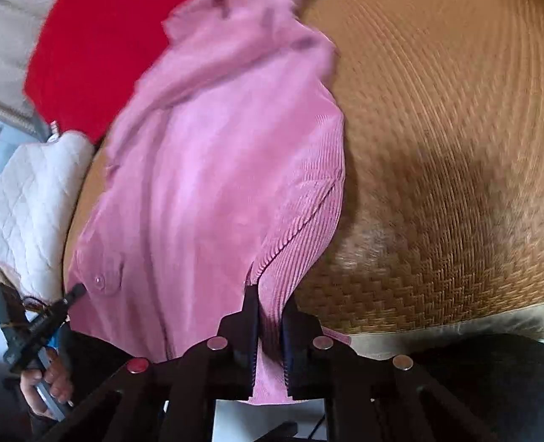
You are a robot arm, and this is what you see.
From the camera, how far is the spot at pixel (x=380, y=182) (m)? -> 0.154 m
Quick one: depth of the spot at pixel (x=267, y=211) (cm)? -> 16.3 cm
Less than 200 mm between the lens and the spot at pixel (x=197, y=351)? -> yes
